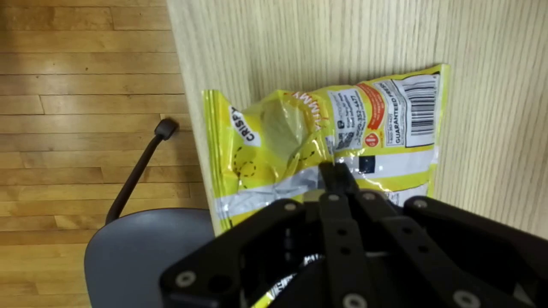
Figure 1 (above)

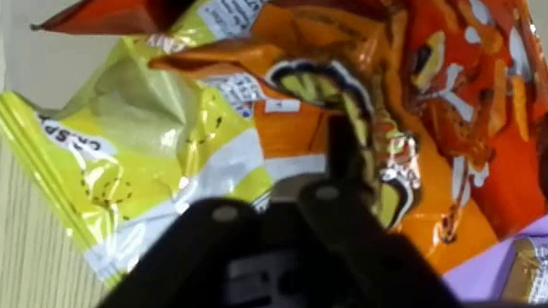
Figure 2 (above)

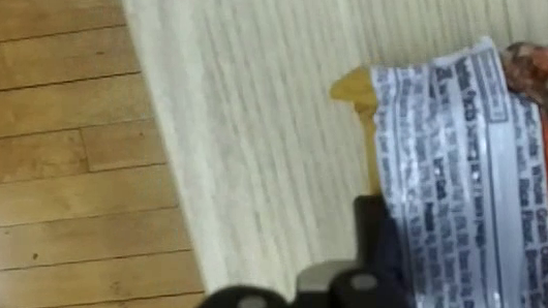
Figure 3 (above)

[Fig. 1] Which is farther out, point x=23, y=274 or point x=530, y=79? point x=23, y=274
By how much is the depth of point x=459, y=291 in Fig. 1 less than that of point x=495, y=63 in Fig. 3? 89 mm
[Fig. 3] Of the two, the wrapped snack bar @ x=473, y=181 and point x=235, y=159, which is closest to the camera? the wrapped snack bar @ x=473, y=181
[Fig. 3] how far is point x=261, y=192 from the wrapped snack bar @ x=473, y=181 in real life 63 mm
